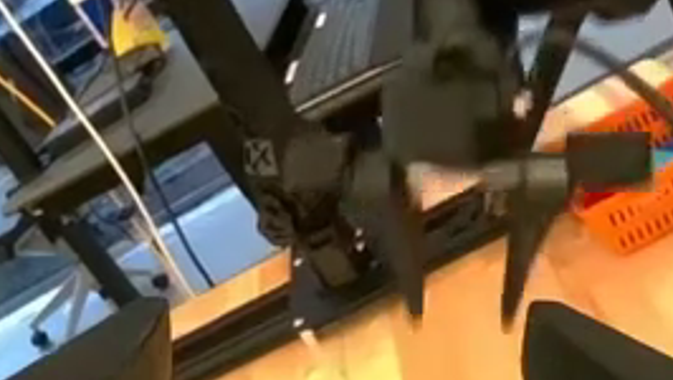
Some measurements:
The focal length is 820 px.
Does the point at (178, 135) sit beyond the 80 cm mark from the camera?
Yes
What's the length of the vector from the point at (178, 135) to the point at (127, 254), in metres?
The point at (127, 254) lies at a distance from the point at (178, 135) of about 1.796 m.
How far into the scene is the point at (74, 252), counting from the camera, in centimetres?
In camera coordinates, the point at (74, 252) has a depth of 236.0 cm.
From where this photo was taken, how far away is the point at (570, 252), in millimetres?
The point at (570, 252) lies at roughly 680 mm from the camera.
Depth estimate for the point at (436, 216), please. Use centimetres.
The distance from the camera to the point at (436, 216) is 79.0 cm.
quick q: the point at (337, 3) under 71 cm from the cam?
No
